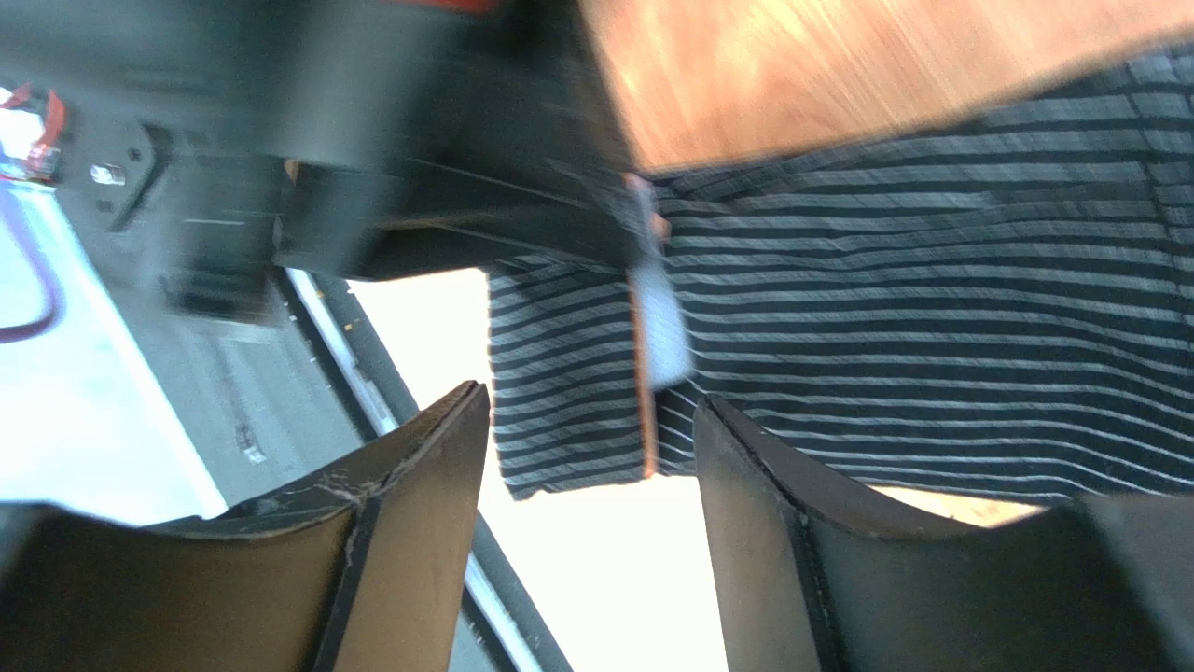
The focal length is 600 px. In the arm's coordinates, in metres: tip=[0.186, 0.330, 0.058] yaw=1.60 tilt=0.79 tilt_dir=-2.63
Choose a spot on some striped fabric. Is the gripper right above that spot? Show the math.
Striped fabric: at (911, 321)
Going straight down, the gripper lands at: (625, 378)
Error right in the image ~ 0.072 m
Error up in the image ~ 0.018 m
Image right, in the arm's axes = (cos(yaw), sin(yaw)) = (cos(1.60), sin(1.60)) = (-0.029, 1.000)
Image up, in the arm's axes = (-sin(yaw), cos(yaw)) = (-1.000, -0.029)
Move = error right * image right + error up * image up = 0.072 * (-0.029, 1.000) + 0.018 * (-1.000, -0.029) = (-0.020, 0.071) m
Goal = tip + move = (0.186, 0.330) + (-0.020, 0.071) = (0.166, 0.401) m
Distance to move = sqrt((-0.020)**2 + 0.071**2) = 0.074 m
Lined up (within 0.02 m)? 0.074 >= 0.02, so no
